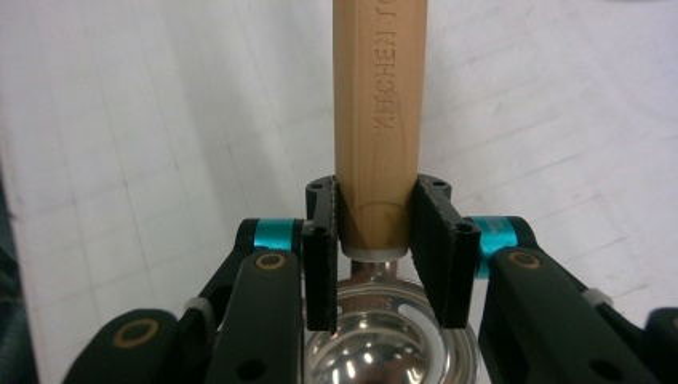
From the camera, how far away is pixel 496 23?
0.166 meters

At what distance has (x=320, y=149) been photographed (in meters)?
0.155

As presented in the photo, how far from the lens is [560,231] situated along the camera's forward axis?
14.6cm

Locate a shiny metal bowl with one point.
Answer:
[376, 357]

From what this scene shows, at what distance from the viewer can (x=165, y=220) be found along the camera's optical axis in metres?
0.151

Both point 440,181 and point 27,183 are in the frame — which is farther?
point 27,183

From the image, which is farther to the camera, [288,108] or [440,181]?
[288,108]

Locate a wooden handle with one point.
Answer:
(379, 112)

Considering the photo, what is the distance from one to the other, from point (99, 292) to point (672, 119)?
0.850ft

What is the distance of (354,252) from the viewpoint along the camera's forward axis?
9.9 cm

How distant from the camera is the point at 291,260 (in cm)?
6.8

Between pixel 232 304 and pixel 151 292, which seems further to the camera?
pixel 151 292

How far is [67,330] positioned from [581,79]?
0.815 ft

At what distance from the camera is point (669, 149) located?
0.496 feet

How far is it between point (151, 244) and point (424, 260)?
0.119 meters

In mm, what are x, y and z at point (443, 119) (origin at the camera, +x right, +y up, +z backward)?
(48, 33, -157)

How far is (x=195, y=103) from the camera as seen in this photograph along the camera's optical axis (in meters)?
0.162

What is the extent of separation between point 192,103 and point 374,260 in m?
0.118

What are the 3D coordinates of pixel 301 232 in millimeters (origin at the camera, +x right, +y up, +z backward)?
(-8, -9, -79)
